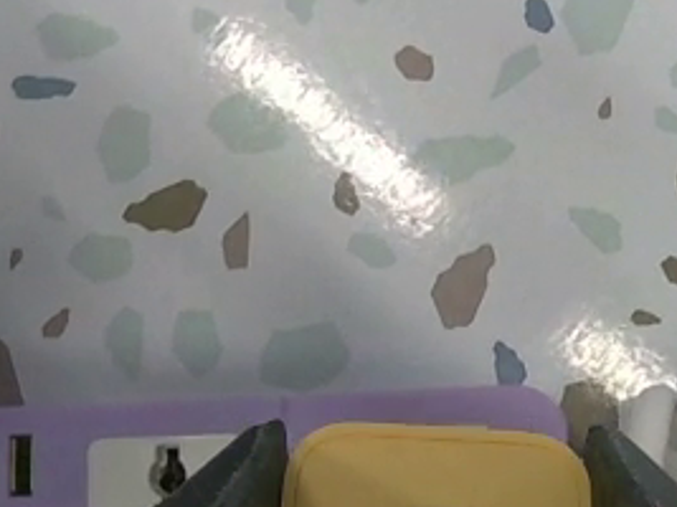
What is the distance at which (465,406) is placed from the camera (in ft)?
0.665

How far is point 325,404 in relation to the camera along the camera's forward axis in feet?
0.671

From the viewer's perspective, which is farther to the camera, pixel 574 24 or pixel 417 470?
pixel 574 24

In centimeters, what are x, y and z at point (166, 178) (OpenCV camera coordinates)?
(-4.1, -1.8, 24.9)

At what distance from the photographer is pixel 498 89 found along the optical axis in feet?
0.777

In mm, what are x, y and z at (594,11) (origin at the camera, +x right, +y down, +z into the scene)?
(61, -57, 236)

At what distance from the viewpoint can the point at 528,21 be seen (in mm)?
239

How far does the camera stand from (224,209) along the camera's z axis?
0.803ft

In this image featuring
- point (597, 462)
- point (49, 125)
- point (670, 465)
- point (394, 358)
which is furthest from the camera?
point (49, 125)

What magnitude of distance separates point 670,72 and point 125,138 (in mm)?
132

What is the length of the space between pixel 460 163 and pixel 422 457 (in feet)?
0.372

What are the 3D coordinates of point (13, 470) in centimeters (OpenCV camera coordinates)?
(-6.7, 4.5, 21.1)

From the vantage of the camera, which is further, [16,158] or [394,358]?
[16,158]

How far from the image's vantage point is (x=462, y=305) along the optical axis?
0.229 m

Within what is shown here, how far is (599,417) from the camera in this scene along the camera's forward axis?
21.8 cm

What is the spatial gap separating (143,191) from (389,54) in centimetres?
6.8

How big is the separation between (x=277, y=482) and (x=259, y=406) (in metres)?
0.071

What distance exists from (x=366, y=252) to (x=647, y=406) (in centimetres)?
7.4

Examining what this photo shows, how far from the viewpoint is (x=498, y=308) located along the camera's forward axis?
0.227m

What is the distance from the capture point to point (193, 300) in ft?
0.794

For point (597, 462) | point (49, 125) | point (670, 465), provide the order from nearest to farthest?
point (597, 462) → point (670, 465) → point (49, 125)

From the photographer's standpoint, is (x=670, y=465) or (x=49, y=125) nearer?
(x=670, y=465)
